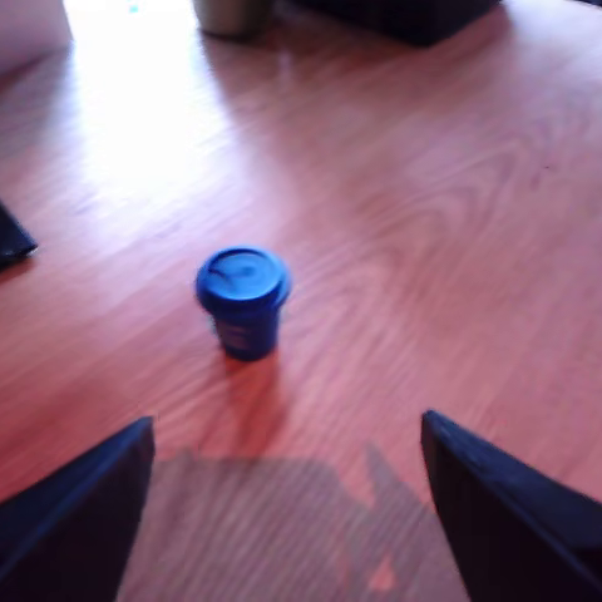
Could you tell me whether the cup at (x=246, y=281) would fit into a gap 6 centimetres wide? Yes or no?
yes
Okay, and how long is the cup at (x=246, y=281)? Use centimetres. Just the number.
4.5
Along the viewing direction, how far away is the cup at (x=246, y=281)? Use centimetres. Just the number.
21.0
